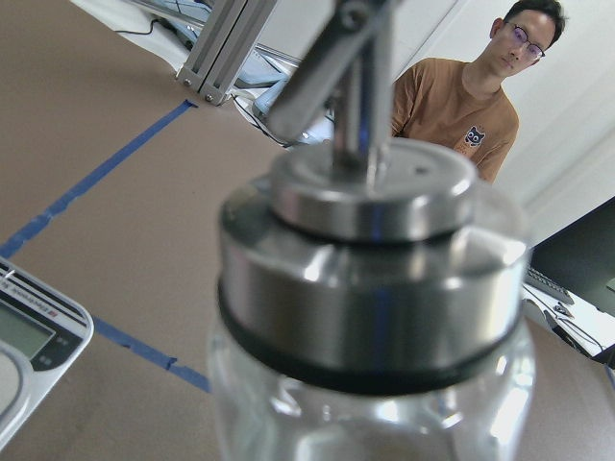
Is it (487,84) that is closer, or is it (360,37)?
(360,37)

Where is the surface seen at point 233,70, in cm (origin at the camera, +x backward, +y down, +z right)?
(-56.3, -20.1, -9.5)

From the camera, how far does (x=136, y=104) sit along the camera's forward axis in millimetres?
495

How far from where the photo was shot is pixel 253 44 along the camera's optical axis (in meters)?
0.545

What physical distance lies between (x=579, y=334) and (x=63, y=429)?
118.3cm

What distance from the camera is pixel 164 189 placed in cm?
42.2

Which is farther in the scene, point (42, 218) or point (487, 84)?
point (487, 84)

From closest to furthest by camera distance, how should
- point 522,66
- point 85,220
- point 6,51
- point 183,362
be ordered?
1. point 183,362
2. point 85,220
3. point 6,51
4. point 522,66

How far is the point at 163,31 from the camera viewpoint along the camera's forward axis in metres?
0.895

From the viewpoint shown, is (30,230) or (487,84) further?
(487,84)

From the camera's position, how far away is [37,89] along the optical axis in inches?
16.37

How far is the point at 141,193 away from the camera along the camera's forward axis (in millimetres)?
400

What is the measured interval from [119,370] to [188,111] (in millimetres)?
359

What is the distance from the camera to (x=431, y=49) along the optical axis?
2.246 metres

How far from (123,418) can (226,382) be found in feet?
0.203

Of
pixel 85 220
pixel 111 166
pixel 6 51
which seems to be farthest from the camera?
pixel 6 51

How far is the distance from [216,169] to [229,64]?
15.3cm

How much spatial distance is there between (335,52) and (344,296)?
116 mm

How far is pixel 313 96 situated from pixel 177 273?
0.216 m

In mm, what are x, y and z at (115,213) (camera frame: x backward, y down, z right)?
(-365, -13, -158)

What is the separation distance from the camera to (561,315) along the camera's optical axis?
1.151 m

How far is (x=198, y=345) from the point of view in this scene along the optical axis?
32.4 cm

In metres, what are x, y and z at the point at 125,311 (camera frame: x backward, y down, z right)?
(-0.308, 0.057, -0.127)
